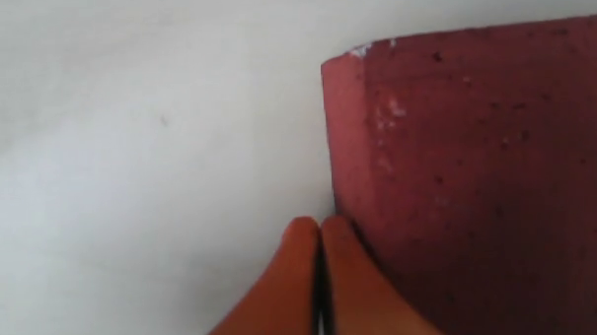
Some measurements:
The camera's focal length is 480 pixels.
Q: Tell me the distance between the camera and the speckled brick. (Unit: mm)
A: 100 mm.
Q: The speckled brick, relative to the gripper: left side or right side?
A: Right.
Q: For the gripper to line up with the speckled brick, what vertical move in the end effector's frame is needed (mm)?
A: Up by 34 mm.
